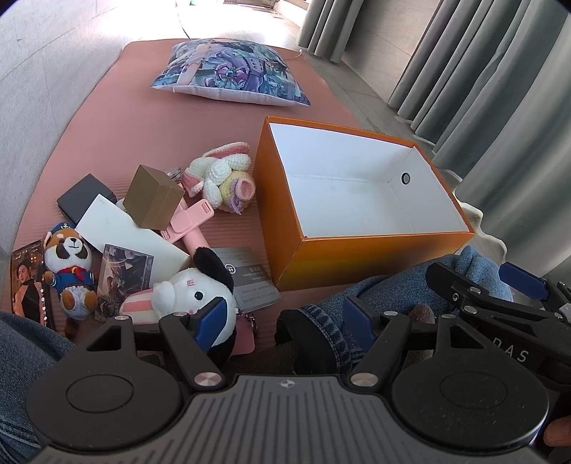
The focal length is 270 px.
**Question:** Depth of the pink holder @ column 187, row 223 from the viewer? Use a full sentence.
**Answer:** The pink holder @ column 187, row 223 sits 12.3 inches from the camera.

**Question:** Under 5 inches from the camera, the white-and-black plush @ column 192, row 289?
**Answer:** nope

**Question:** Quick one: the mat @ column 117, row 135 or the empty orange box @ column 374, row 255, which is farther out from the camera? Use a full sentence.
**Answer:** Comparing how far the empty orange box @ column 374, row 255 and the mat @ column 117, row 135 are from the camera, the farther is the mat.

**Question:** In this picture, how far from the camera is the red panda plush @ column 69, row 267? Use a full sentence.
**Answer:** By my estimate, the red panda plush @ column 69, row 267 is 9.0 inches from the camera.

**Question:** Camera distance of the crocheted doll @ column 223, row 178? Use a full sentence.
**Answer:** The camera depth at the crocheted doll @ column 223, row 178 is 13.3 inches.

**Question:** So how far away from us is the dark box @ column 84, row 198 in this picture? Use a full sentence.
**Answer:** The camera depth at the dark box @ column 84, row 198 is 11.6 inches.

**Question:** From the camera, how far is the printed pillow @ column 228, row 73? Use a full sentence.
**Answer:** The distance from the camera to the printed pillow @ column 228, row 73 is 18.9 inches.

